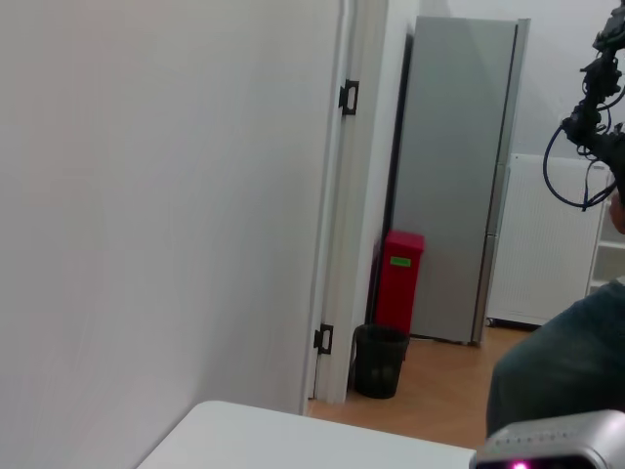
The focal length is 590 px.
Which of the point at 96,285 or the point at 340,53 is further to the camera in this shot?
the point at 340,53

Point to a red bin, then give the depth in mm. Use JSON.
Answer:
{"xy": [399, 278], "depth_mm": 2915}

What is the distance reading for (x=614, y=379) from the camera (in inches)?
44.31

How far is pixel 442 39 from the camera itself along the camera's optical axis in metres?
3.107

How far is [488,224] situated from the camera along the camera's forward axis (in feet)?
10.656

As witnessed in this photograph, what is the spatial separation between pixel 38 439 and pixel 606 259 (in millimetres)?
3715

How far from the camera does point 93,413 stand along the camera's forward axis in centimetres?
53.8

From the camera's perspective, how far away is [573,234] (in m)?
3.491

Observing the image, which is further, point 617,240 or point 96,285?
point 617,240

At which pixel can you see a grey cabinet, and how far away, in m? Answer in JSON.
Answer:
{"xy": [459, 176], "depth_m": 3.214}

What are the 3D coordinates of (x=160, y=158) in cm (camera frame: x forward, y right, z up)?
(60.0, -14.6, 7.9)

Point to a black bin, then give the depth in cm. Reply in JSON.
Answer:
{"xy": [379, 361], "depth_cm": 253.0}

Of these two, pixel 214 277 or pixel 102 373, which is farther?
pixel 214 277

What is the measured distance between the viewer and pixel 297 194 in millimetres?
1215

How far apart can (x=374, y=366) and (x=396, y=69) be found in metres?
1.355

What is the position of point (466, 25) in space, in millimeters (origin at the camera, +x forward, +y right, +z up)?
(3084, 822, 1088)

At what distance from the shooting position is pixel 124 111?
0.522 metres

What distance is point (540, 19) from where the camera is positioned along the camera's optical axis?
344.3cm

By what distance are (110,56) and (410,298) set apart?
2.571 metres

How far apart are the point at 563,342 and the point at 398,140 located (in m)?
2.161
